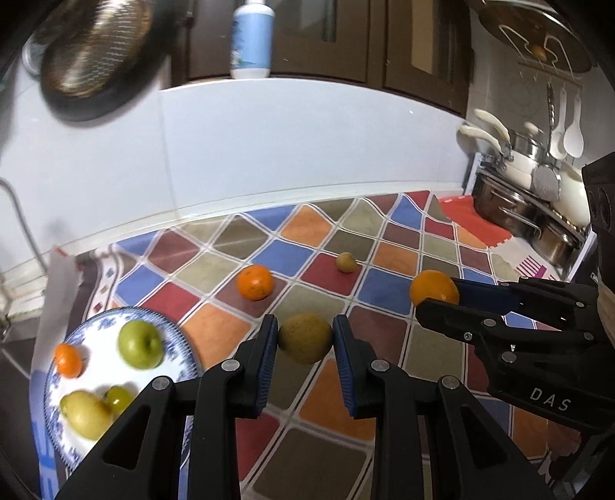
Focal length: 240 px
How much distance lies between the green apple at column 140, row 343 and the little brown fruit at column 346, row 262, point to point, in cm? Answer in JSON.

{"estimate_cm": 25.3}

Tell me the distance between the camera and the green apple at column 140, row 343. Measure in cm. Answer in JSON.

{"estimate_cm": 16.3}

From the camera, how far is the brownish pear at column 305, row 337, in cm? Answer in JSON.

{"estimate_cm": 10.9}

So how far away from us is point column 341, row 59 in this picture, in cm? Answer in JSON.

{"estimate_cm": 32.2}

Check whether the plate at column 181, row 342 lies at a greater depth than the little brown fruit at column 346, row 262. Answer in JSON.

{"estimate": false}

Depth to the mat at column 331, row 392, please. Measure in cm. Answer in JSON.

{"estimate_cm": 18.4}

What distance separates point column 216, row 358 from the camera, in cm? Answer in JSON.

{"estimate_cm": 20.4}

